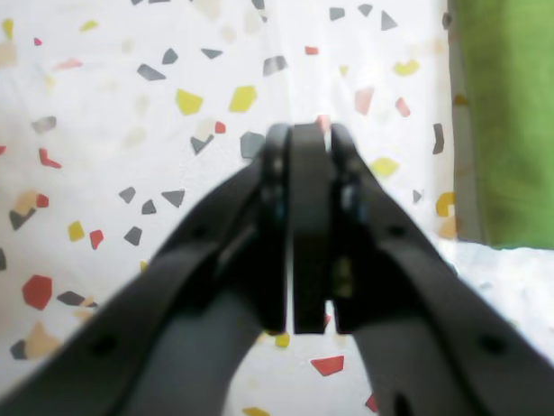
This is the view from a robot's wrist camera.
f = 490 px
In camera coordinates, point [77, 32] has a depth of 22 centimetres.
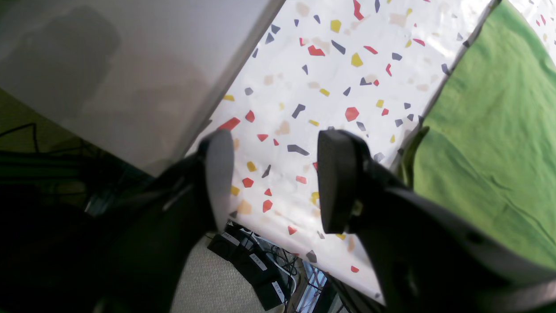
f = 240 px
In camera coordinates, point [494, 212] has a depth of 23 centimetres.
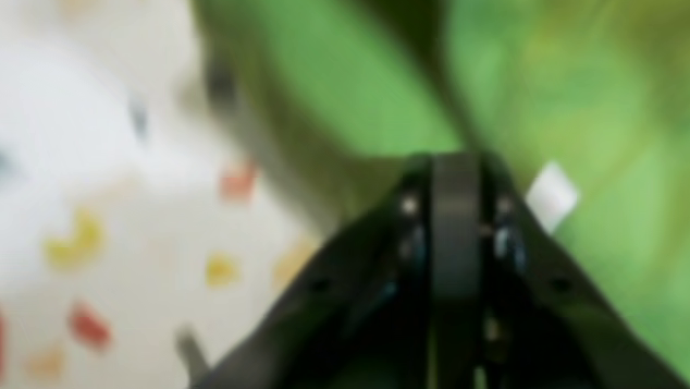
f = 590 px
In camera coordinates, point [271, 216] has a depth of 16 centimetres.
